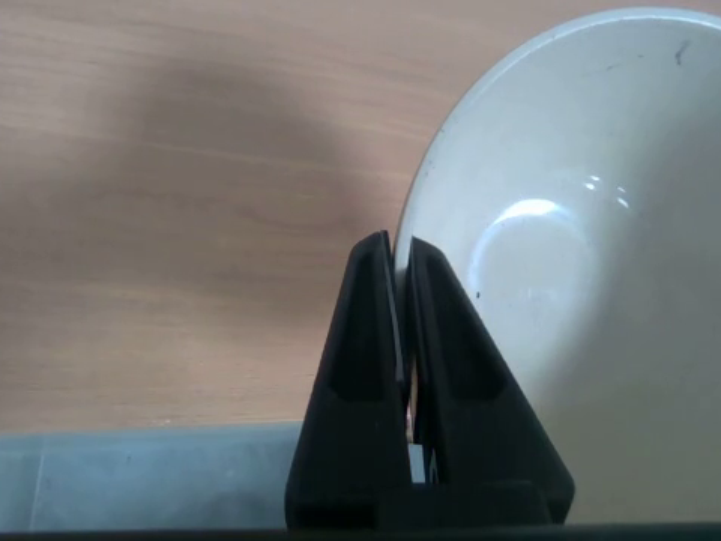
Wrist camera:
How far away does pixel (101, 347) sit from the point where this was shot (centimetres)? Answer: The depth is 20.3 centimetres.
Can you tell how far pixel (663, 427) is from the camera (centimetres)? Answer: Around 16.1 centimetres.
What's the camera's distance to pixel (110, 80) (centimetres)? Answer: Its depth is about 25.9 centimetres.
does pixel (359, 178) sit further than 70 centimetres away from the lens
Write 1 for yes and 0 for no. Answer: 0
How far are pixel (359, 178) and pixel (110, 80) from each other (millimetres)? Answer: Close to 143 millimetres.
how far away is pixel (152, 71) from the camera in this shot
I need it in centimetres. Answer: Pixel (152, 71) sits about 27.1 centimetres away.
